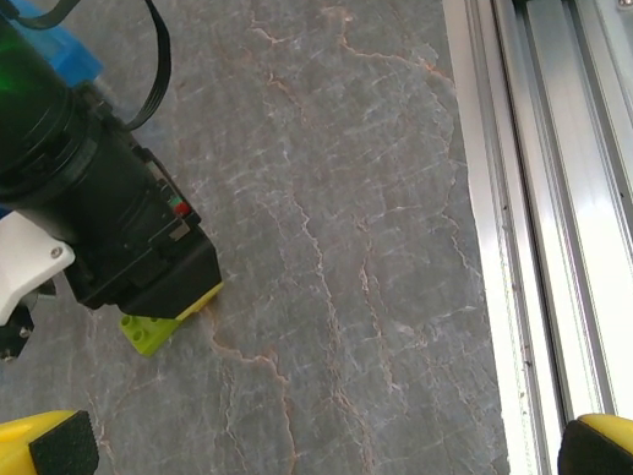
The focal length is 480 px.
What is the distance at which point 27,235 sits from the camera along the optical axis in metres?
0.238

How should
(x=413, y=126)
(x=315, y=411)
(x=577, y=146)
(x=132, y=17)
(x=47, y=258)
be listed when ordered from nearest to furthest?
(x=47, y=258)
(x=315, y=411)
(x=577, y=146)
(x=413, y=126)
(x=132, y=17)

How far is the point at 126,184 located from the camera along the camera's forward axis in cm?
22.8

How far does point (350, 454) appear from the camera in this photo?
0.802 ft

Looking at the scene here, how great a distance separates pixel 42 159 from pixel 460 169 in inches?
8.91

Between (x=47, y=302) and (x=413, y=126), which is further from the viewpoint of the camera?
(x=47, y=302)

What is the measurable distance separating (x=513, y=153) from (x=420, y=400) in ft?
0.526

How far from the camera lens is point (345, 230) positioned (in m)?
0.308

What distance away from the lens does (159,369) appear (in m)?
0.307

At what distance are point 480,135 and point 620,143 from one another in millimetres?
78

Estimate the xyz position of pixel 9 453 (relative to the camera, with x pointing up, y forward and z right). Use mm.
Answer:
(-32, 70, -46)

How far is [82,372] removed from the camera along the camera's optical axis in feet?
1.072

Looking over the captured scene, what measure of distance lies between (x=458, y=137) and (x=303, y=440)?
20.7 cm

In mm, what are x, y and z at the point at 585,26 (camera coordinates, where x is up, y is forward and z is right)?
(139, 318, 178)

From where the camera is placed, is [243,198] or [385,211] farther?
[243,198]

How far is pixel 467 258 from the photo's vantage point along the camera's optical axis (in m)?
0.272

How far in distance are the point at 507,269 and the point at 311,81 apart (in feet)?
0.697

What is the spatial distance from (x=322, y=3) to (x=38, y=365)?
36.6 cm

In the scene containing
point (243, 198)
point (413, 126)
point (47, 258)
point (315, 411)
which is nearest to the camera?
point (47, 258)

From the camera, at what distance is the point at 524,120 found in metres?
0.301

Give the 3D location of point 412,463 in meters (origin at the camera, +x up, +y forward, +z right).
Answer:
(-0.112, 0.233, 0.047)

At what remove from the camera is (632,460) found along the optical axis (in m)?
0.071

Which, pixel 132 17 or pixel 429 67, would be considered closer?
pixel 429 67
